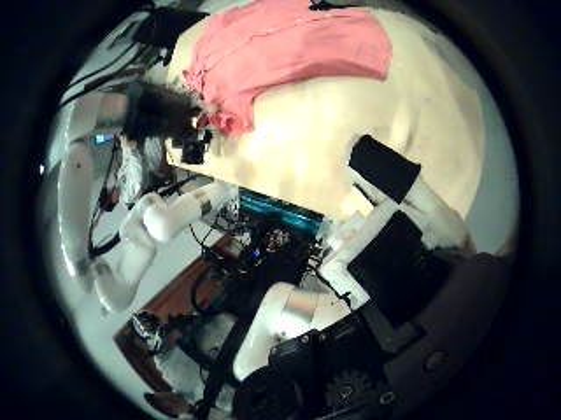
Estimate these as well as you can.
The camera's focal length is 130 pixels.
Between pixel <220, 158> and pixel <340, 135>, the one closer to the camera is pixel <340, 135>.
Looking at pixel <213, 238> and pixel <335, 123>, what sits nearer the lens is pixel <335, 123>.
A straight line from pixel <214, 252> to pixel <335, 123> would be 40 cm long.
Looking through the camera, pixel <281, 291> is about 19 cm away.
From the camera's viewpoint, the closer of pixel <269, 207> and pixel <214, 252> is pixel <214, 252>.
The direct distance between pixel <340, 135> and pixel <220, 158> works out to 37 cm.
